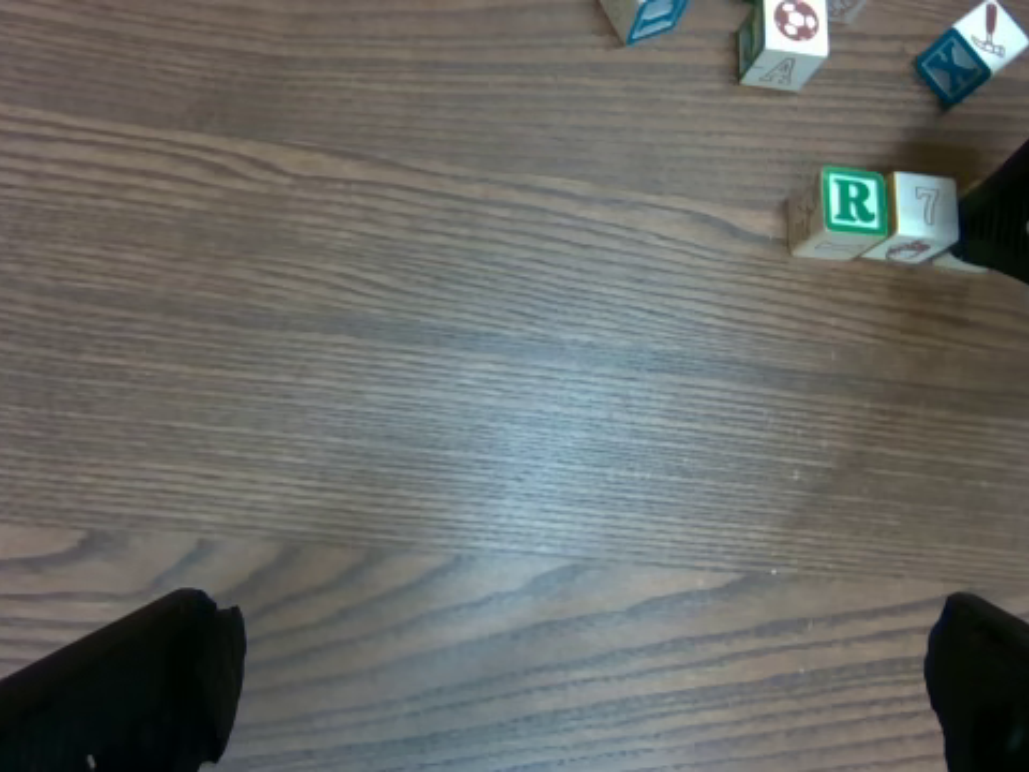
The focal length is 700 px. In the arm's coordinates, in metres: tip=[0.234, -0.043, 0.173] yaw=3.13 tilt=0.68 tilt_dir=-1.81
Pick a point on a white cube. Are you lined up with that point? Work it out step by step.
White cube: pixel (783, 33)
Spot straight below the gripper: (471, 566)
Error right in the picture ≈ 0.127 m
Error up in the picture ≈ 0.229 m
Picture right, in the arm's axes = (cos(yaw), sin(yaw)) = (cos(3.13), sin(3.13)) = (-1.000, 0.012)
Picture up, in the arm's axes = (-sin(yaw), cos(yaw)) = (-0.012, -1.000)
Move = error right × picture right + error up × picture up = 0.127 × (-1.000, 0.012) + 0.229 × (-0.012, -1.000) = (-0.130, -0.227) m
New position = tip + move = (0.234, -0.043) + (-0.130, -0.227) = (0.104, -0.270) m
Distance to move = √((-0.130)² + (-0.227)²) = 0.262 m
Lined up (within 0.02 m)? 0.262 ≥ 0.02, so no
